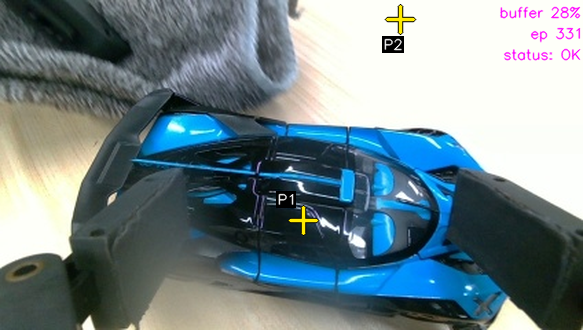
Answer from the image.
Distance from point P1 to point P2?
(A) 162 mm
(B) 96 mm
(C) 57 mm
A
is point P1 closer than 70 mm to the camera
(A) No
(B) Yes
A
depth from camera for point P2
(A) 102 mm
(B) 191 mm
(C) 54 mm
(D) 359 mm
B
